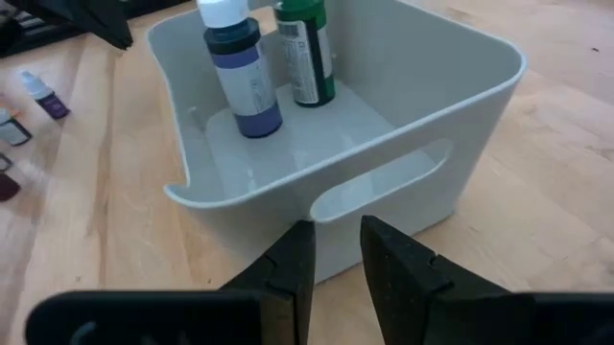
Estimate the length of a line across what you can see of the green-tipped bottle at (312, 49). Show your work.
Physical size ≈ 3.0 cm
Endpoints: (286, 56), (328, 46)
Apparent size = sqrt((328 - 286)^2 + (56 - 46)^2) = 43 px
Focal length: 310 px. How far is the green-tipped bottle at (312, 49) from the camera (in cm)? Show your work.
Depth = focal length * physical size / apparent size = 310 * 3.0 / 43 = 21.6 cm
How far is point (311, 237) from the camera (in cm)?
8.7
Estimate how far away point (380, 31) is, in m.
0.199
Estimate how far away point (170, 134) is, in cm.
26.2
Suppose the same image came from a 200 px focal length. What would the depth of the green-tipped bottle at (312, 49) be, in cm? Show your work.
Depth = focal length * physical size / apparent size = 200 * 3.0 / 43 = 14.0 cm
